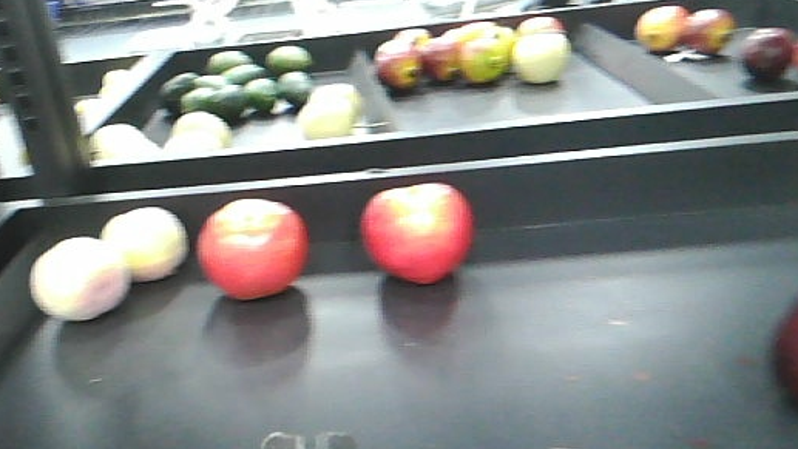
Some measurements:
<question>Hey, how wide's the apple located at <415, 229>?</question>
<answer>Approximately 4.0 inches.</answer>
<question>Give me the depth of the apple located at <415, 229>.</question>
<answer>Approximately 26.8 inches.</answer>
